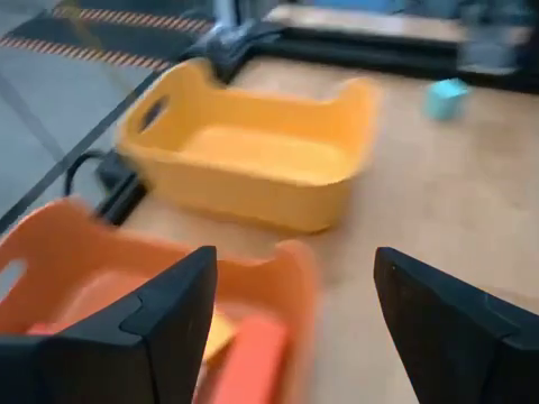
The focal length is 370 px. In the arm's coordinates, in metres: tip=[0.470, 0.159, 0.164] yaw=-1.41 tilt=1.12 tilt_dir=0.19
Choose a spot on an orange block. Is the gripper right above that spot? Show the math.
Orange block: pixel (254, 359)
Spot straight below the gripper: below the picture
Gap right in the picture ≈ -0.025 m
Gap up in the picture ≈ 0.023 m
Picture right, in the arm's axes = (cos(yaw), sin(yaw)) = (cos(-1.41), sin(-1.41)) = (0.160, -0.987)
Picture up, in the arm's axes = (-sin(yaw), cos(yaw)) = (0.987, 0.160)
Move = gap right · picture right + gap up · picture up = -0.025 · (0.160, -0.987) + 0.023 · (0.987, 0.160) = (0.019, 0.028) m
Target = tip + move = (0.470, 0.159) + (0.019, 0.028) = (0.489, 0.187) m
Distance to move = √(0.019² + 0.028²) = 0.034 m
Lined up (within 0.02 m)? 0.034 ≥ 0.02, so no
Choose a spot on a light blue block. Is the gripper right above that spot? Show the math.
Light blue block: pixel (448, 91)
Spot straight below the gripper: below the picture
Gap right in the picture ≈ 0.181 m
Gap up in the picture ≈ 0.299 m
Picture right, in the arm's axes = (cos(yaw), sin(yaw)) = (cos(-1.41), sin(-1.41)) = (0.160, -0.987)
Picture up, in the arm's axes = (-sin(yaw), cos(yaw)) = (0.987, 0.160)
Move = gap right · picture right + gap up · picture up = 0.181 · (0.160, -0.987) + 0.299 · (0.987, 0.160) = (0.324, -0.131) m
Target = tip + move = (0.470, 0.159) + (0.324, -0.131) = (0.794, 0.028) m
Distance to move = √(0.324² + (-0.131)²) = 0.349 m
Lined up (within 0.02 m)? 0.349 ≥ 0.02, so no
